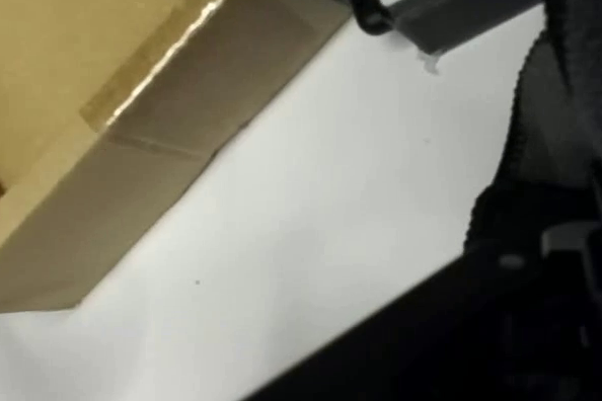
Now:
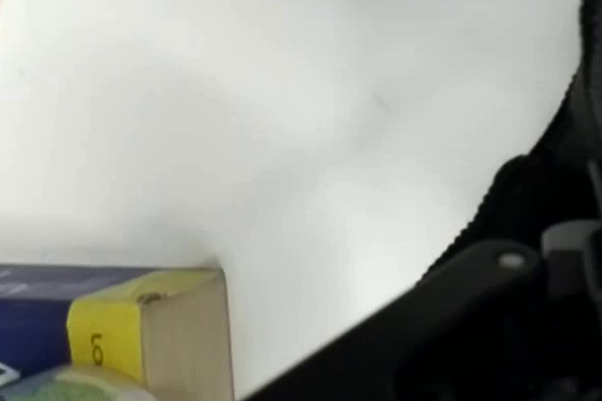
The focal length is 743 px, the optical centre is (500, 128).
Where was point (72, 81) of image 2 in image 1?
[259, 300]
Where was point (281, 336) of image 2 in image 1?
out of view
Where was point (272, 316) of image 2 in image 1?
out of view
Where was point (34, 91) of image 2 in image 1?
[209, 306]
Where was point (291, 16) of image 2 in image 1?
hidden
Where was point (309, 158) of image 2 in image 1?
out of view
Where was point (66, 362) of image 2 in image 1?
out of view
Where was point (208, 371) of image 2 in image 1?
out of view
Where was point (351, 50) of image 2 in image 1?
out of view
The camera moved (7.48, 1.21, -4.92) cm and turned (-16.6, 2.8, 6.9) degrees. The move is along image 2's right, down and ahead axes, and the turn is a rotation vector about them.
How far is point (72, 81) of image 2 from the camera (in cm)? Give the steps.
Same point in image 1: (259, 300)
Lens distortion: small
Without the rotation = (259, 300) rotated by (16.6, -2.8, -6.9) degrees = (235, 113)
Shift in x = 235 - 72 = 163 px
Pixels from centre = 235 - 500 = -265 px
Depth = (focal length × move right - pixels from centre × move ahead) / shift = (743 × 7.48 - (-265) × (-4.92)) / 163 = (5557.64 - 1303.8) / 163 = 4253.84 / 163 = 26.1 cm
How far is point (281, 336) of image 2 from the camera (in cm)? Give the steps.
Same point in image 1: out of view, so can't triangulate
Depth by eye ≈ 25.6 cm
